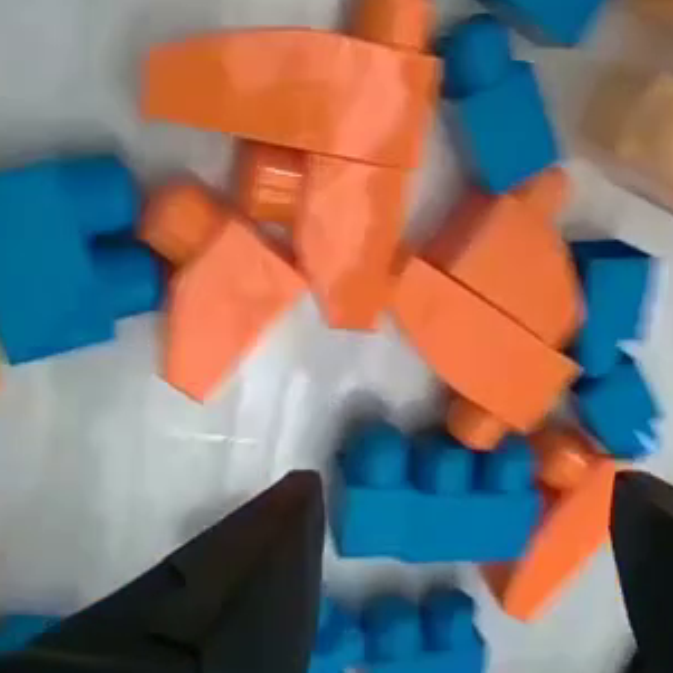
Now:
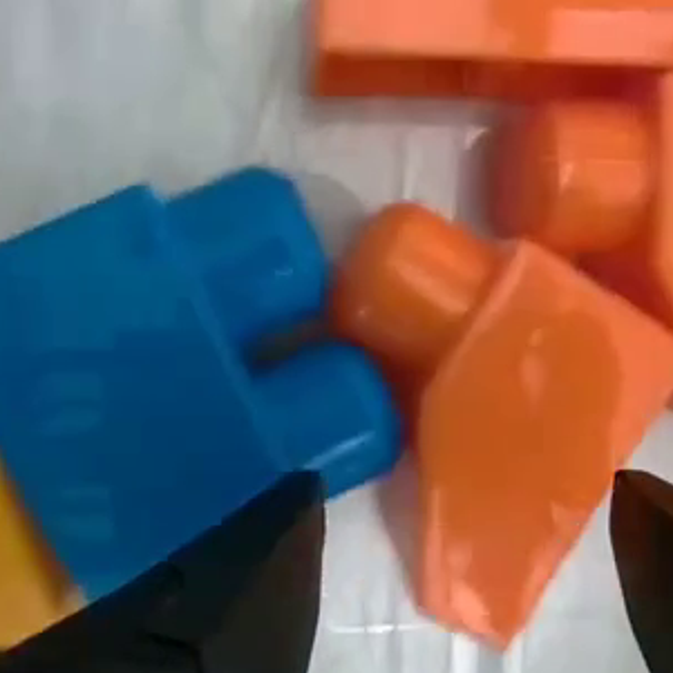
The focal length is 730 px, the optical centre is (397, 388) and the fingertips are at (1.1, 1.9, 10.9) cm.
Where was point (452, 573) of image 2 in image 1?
[176, 363]
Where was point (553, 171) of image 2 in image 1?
[254, 184]
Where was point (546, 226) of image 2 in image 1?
[249, 210]
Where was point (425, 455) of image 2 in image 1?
[173, 307]
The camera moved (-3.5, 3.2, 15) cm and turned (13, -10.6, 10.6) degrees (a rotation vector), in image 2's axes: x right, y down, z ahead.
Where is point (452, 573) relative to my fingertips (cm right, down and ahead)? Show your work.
Match in image 1: (176, 363)
Lens distortion: small
With the camera's turn undone = (176, 363) rotated by (-13, 10.6, -10.6) degrees = (328, 556)
Disparity in x = 328 - 452 = -124 px
Pixels from centre = 328 - 397 = -69 px
Depth = (focal length * move right - pixels from centre * move ahead) / disparity = (730 * (-3.5) - (-69) * 15) / (-124) = (-2555 - (-1035)) / (-124) = -1520 / (-124) = 12.3 cm
Right of the camera = (x - centre x) * depth / focal length = (452 - 397) * 12.3 / 730 = 0.9 cm
Down from the camera = (y - centre y) * depth / focal length = (573 - 388) * 12.3 / 730 = 3.1 cm
From the fingertips = (right, down, depth) - fingertips = (0.9, 3.1, 12.3) - (1.1, 1.9, 10.9) = (-0.2, 1.2, 1.4) cm
Between the fingers? maybe
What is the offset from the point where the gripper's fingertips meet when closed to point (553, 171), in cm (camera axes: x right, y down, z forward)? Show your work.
Match in image 1: (254, 184)
Lens distortion: small
With the camera's turn undone = (254, 184) rotated by (-13, 10.6, -10.6) degrees = (375, 372)
Disparity in y = 372 - 171 = 201 px
Pixels from centre = 372 - 388 = -16 px
Depth = (focal length * move down - pixels from centre * move ahead) / disparity = (730 * 3.2 - (-16) * 15) / 201 = (2336 - (-240)) / 201 = 2576 / 201 = 12.8 cm
Right of the camera = (x - centre x) * depth / focal length = (553 - 397) * 12.8 / 730 = 2.7 cm
Down from the camera = (y - centre y) * depth / focal length = (171 - 388) * 12.8 / 730 = -3.8 cm
From the fingertips = (right, down, depth) - fingertips = (2.7, -3.8, 12.8) - (1.1, 1.9, 10.9) = (1.6, -5.7, 1.9) cm
Between the fingers? no
